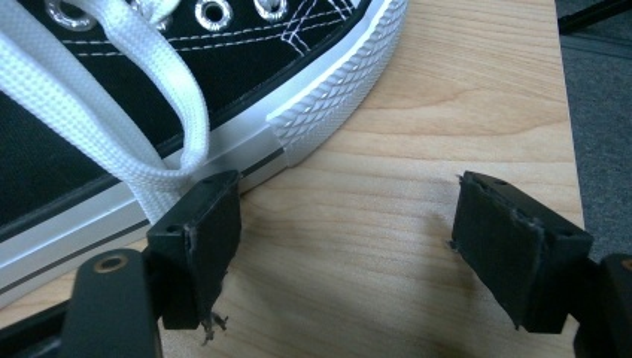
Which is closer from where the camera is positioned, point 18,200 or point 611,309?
point 611,309

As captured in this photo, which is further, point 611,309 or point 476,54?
point 476,54

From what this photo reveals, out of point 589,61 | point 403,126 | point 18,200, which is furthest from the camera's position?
point 589,61

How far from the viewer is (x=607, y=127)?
0.886 meters

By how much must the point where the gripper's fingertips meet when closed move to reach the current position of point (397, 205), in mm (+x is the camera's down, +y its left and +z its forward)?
(3, -20, 1)

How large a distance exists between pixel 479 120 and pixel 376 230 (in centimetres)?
6.4

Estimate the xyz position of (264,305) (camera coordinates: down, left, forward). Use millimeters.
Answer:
(38, 15, 98)

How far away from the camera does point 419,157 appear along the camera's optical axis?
122 mm

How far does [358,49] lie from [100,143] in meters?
0.078

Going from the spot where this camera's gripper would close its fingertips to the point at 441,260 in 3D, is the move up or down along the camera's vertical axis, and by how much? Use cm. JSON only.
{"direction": "down", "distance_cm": 2.0}

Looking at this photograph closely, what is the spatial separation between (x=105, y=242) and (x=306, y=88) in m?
0.076

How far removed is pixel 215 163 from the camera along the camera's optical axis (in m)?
0.092

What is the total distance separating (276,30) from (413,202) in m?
0.072

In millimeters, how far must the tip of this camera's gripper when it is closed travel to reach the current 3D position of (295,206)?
16

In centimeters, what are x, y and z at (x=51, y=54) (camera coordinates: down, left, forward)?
(-2.6, 5.5, 6.8)

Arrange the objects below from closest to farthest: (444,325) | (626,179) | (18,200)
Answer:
1. (18,200)
2. (444,325)
3. (626,179)

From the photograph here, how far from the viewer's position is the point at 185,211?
0.067 metres

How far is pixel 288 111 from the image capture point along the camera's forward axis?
97 mm

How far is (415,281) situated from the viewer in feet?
0.333

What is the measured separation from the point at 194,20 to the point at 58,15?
30mm

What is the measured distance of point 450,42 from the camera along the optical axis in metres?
0.150

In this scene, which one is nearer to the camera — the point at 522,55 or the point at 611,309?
the point at 611,309

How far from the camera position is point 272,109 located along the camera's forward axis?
0.095 m

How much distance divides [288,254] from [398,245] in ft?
0.119

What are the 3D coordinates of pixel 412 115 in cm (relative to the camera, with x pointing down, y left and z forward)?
(-2.5, -3.9, 13.0)

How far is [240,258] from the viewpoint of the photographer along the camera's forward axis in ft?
0.341

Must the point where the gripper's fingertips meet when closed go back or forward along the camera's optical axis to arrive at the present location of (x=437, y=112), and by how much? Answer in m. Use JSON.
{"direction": "forward", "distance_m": 0.019}
